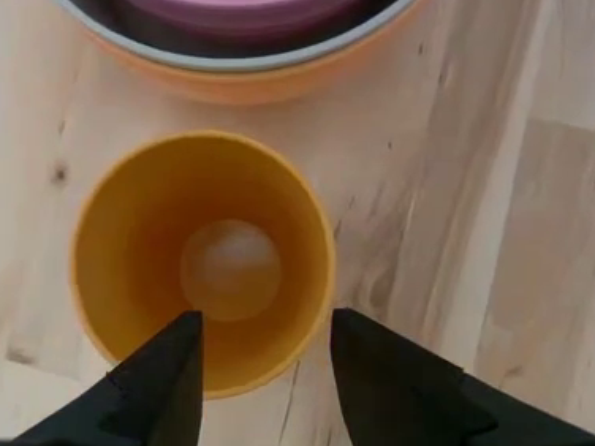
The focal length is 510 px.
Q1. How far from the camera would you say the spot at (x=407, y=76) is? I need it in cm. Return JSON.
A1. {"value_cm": 26.2}

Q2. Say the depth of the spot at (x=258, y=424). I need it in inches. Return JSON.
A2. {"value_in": 9.5}

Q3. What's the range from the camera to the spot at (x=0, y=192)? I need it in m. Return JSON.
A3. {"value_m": 0.247}

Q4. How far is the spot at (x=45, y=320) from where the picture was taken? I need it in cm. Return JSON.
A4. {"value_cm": 24.1}

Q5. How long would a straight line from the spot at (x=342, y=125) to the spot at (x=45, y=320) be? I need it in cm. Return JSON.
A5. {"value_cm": 17.7}

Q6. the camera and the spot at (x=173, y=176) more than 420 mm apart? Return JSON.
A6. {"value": false}

